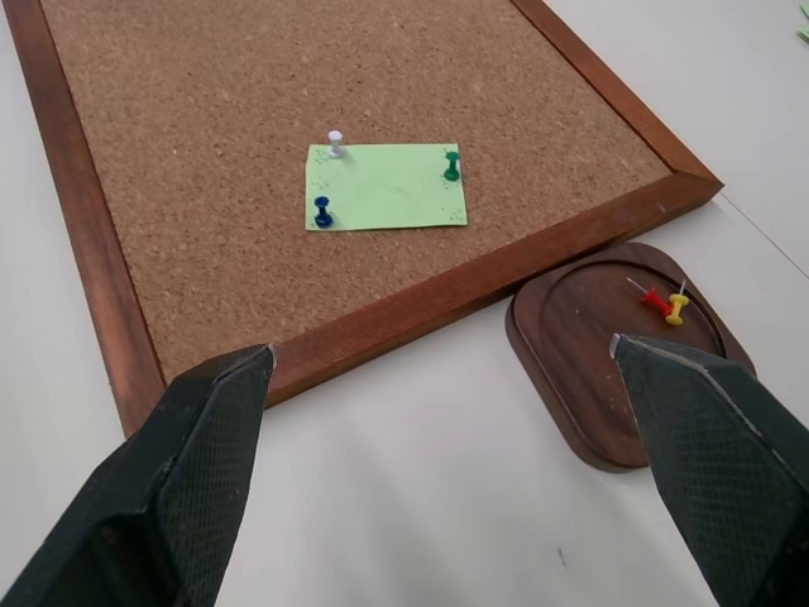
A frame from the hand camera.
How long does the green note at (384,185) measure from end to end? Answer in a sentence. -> The longest side of the green note at (384,185) is approximately 2.9 inches.
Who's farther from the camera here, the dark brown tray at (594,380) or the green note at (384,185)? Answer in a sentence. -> Between the green note at (384,185) and the dark brown tray at (594,380), the one that lies farther from the camera is the green note.
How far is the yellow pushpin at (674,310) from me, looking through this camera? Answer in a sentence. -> The distance between the lens and the yellow pushpin at (674,310) is 8.4 inches.
